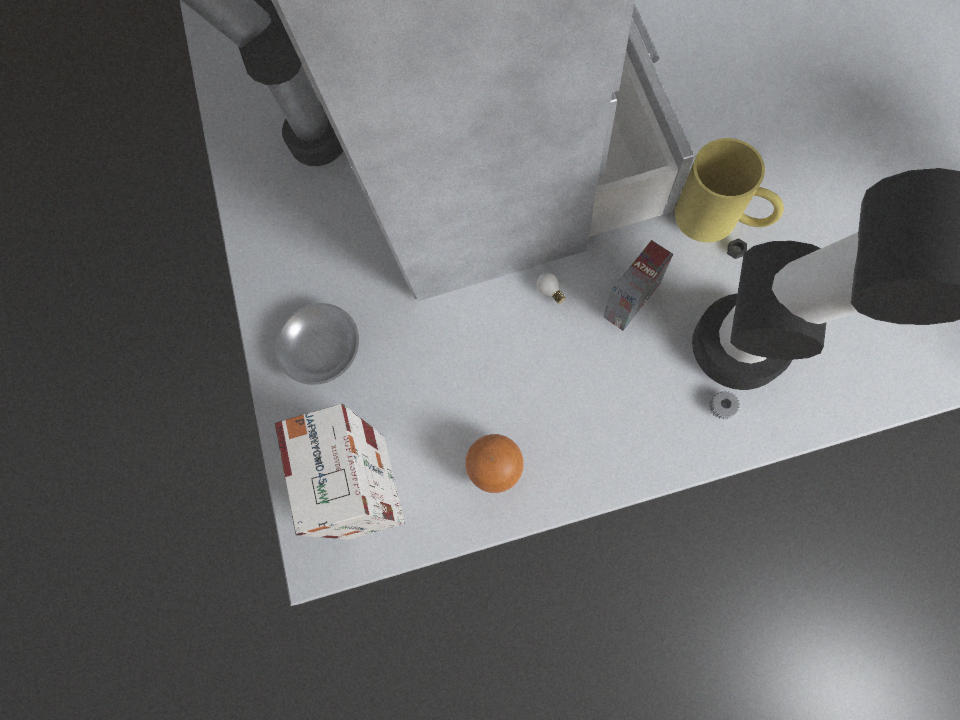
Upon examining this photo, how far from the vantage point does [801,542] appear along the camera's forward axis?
4.685 feet

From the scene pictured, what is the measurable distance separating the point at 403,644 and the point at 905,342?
3.763 feet

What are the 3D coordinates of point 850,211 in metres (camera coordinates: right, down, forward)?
(0.435, -0.174, 0.775)

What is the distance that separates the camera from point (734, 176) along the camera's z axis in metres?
0.751

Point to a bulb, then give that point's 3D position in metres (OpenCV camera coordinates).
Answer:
(550, 287), at (0.081, -0.083, 0.755)

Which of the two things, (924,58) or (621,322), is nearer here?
(621,322)

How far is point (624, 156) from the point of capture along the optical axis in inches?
31.82

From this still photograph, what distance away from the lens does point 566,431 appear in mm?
729

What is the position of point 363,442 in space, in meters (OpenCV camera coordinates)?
(-0.110, 0.078, 0.625)

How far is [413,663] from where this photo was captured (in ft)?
4.672

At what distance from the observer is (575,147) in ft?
1.890

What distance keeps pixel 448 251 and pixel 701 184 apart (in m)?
0.274

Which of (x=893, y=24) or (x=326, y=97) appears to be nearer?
(x=326, y=97)

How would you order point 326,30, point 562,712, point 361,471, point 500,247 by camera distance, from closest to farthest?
point 326,30, point 361,471, point 500,247, point 562,712

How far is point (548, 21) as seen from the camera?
430 mm

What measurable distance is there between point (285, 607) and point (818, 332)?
1301 millimetres

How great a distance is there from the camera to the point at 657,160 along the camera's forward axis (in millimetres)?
723

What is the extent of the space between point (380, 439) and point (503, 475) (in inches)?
5.62
